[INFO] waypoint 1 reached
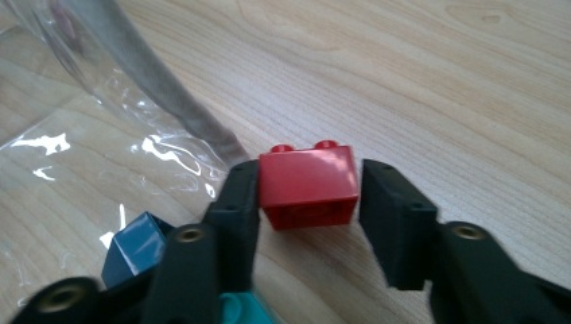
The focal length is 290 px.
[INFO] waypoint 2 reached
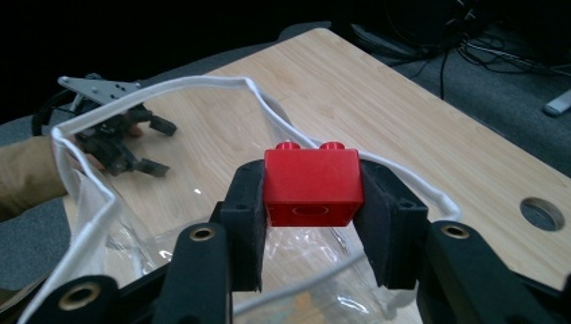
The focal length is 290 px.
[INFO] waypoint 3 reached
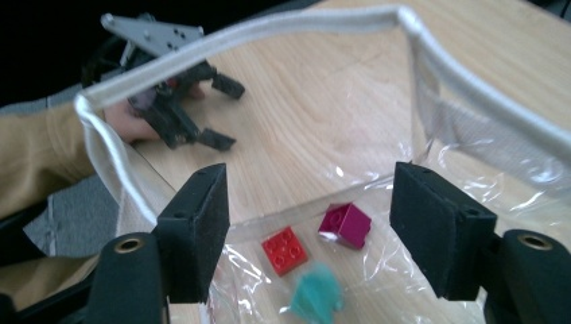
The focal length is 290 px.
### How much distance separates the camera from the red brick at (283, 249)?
26.4 centimeters

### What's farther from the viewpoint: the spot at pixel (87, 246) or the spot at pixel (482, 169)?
the spot at pixel (87, 246)

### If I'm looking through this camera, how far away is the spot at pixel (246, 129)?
36.6 centimeters

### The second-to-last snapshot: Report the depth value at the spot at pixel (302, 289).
13.8 centimeters

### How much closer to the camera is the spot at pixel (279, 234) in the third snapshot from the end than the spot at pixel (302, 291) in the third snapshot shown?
13.9 centimeters

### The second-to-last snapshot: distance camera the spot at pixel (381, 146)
45.2 centimeters

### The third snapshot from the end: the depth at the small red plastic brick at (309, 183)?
8.5 centimeters

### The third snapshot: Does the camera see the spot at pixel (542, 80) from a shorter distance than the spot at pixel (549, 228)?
no

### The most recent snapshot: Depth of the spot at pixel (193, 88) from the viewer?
39.7 centimeters

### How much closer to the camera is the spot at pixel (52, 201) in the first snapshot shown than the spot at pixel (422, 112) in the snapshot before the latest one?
35.8 centimeters

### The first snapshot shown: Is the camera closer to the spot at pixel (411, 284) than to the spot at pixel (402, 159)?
yes

